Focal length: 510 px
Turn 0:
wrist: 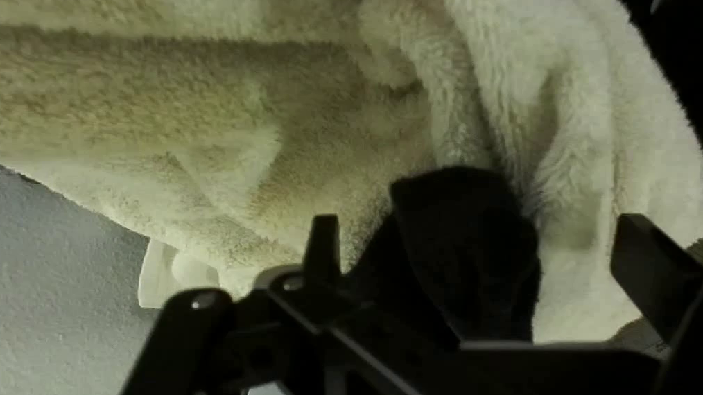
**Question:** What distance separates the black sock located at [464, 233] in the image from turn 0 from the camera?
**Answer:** From the look of it, the black sock located at [464, 233] in the image from turn 0 is 149 millimetres from the camera.

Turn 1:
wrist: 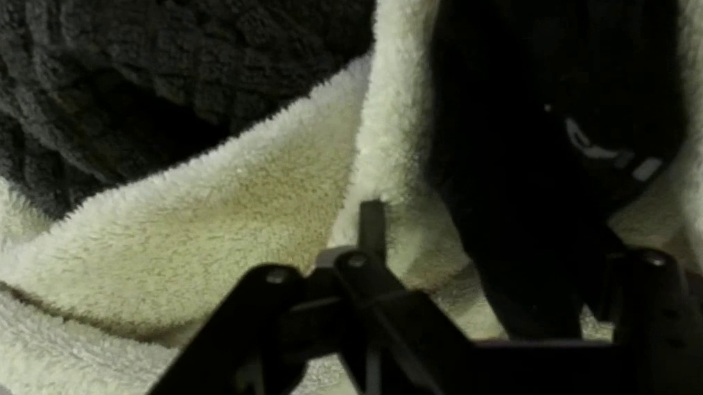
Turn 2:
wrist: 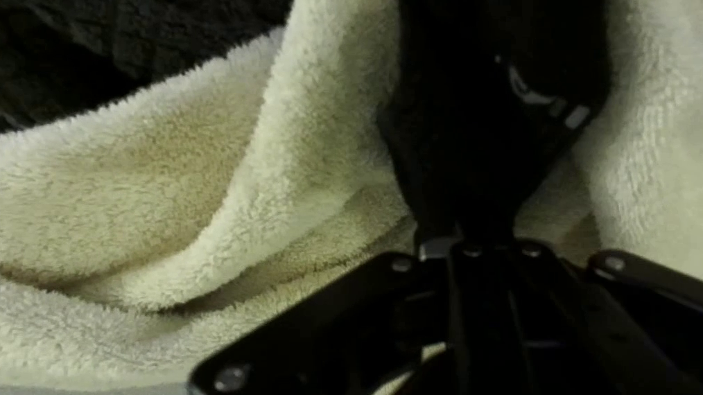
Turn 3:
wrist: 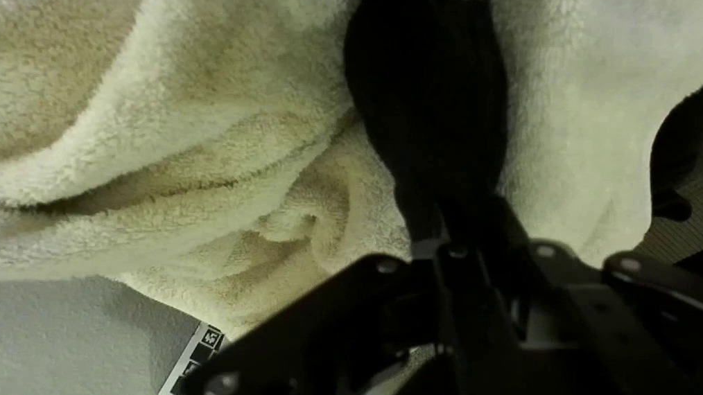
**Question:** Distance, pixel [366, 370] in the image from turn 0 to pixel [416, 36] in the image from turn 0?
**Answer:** As the crow flies, pixel [366, 370] in the image from turn 0 to pixel [416, 36] in the image from turn 0 is 95 millimetres.

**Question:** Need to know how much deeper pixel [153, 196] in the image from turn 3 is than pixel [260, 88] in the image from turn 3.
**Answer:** The depth gap between pixel [260, 88] in the image from turn 3 and the farther pixel [153, 196] in the image from turn 3 is 32 millimetres.

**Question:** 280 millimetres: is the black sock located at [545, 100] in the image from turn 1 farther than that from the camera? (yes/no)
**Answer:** No.

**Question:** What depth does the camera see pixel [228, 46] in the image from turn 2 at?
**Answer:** The camera sees pixel [228, 46] in the image from turn 2 at a depth of 190 millimetres.

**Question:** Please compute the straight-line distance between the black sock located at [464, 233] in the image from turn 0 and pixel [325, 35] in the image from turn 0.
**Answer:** The direct distance between the black sock located at [464, 233] in the image from turn 0 and pixel [325, 35] in the image from turn 0 works out to 75 millimetres.

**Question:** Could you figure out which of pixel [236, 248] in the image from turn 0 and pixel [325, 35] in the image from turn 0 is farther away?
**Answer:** Of pixel [236, 248] in the image from turn 0 and pixel [325, 35] in the image from turn 0, the more distant from the viewpoint is pixel [236, 248] in the image from turn 0.

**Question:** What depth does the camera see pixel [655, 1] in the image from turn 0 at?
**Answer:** Pixel [655, 1] in the image from turn 0 sits 188 millimetres from the camera.

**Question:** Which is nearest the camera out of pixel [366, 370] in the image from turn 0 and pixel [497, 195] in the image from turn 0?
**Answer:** In the depth comparison of pixel [366, 370] in the image from turn 0 and pixel [497, 195] in the image from turn 0, the closer one is pixel [366, 370] in the image from turn 0.

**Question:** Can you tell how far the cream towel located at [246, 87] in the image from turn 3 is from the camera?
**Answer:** From the lens, the cream towel located at [246, 87] in the image from turn 3 is about 181 millimetres away.

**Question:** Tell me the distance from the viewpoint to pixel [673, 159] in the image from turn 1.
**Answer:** Pixel [673, 159] in the image from turn 1 is at a depth of 145 millimetres.

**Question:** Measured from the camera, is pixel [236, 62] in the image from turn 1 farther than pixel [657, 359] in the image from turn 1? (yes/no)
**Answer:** Yes.

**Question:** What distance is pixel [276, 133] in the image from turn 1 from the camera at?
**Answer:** The picture puts pixel [276, 133] in the image from turn 1 at a depth of 168 millimetres.

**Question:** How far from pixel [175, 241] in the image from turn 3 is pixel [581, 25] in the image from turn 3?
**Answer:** The estimated distance from pixel [175, 241] in the image from turn 3 to pixel [581, 25] in the image from turn 3 is 176 millimetres.

